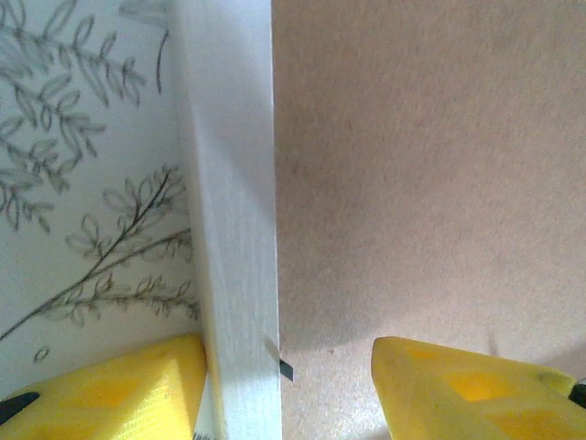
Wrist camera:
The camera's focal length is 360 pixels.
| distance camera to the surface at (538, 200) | 13.0 cm. |
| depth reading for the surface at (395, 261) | 11.2 cm. |
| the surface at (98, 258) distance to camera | 7.6 cm. |
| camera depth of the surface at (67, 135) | 6.7 cm. |
